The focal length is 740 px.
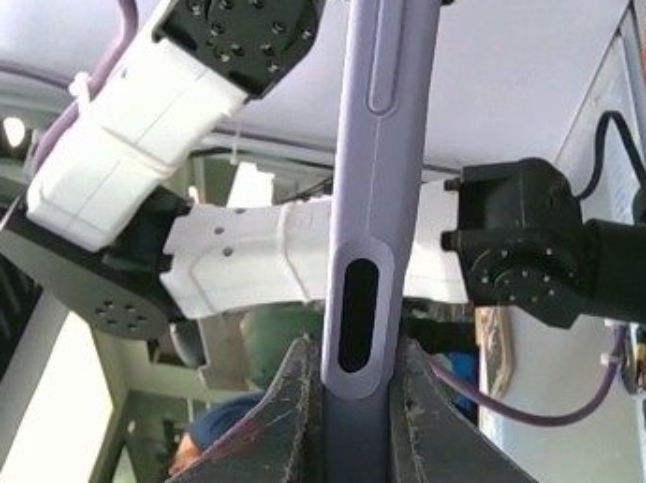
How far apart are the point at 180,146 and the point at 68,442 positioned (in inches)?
163.30

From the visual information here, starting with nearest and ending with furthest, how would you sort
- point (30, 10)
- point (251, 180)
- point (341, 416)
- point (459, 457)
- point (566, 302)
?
point (459, 457) < point (341, 416) < point (566, 302) < point (30, 10) < point (251, 180)

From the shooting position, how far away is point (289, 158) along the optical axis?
84.2 cm

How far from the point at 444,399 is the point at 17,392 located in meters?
4.384

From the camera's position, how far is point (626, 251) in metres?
0.435

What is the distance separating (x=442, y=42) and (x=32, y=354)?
3920 mm

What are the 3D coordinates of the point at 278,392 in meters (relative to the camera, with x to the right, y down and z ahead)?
(-0.007, 0.023, 0.110)

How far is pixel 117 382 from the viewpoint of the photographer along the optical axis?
4258mm

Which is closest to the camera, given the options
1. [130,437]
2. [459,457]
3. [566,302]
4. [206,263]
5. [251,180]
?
[459,457]

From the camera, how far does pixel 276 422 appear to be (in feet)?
0.321

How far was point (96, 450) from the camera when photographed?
419.7 centimetres

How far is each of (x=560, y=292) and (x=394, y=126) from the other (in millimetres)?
354

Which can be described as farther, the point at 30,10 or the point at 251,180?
the point at 251,180

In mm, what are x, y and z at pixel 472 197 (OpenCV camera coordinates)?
(93, -27, 447)

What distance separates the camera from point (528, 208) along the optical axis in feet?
1.395

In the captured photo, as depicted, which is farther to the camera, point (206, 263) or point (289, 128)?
point (289, 128)

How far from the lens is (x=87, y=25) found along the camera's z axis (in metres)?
0.767

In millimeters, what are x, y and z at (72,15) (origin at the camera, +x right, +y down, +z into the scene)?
(-251, -227, 762)

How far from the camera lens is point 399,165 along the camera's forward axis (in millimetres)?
102

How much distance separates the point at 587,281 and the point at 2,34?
2.161ft

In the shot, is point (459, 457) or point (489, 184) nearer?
point (459, 457)

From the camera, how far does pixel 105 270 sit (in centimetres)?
46.3

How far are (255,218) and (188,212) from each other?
1.99 inches
